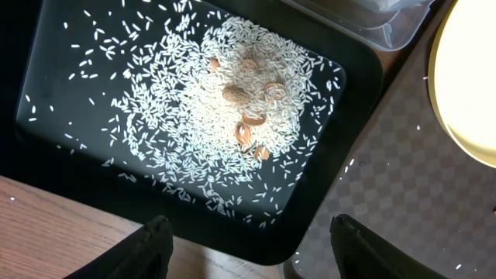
How far to go forward till I'm level with the black tray near 33,165? Roughly is fine. Don't use digits.
Answer: Ten centimetres.
To center the gripper on the black tray near 33,165, go left or right?
Answer: Left.
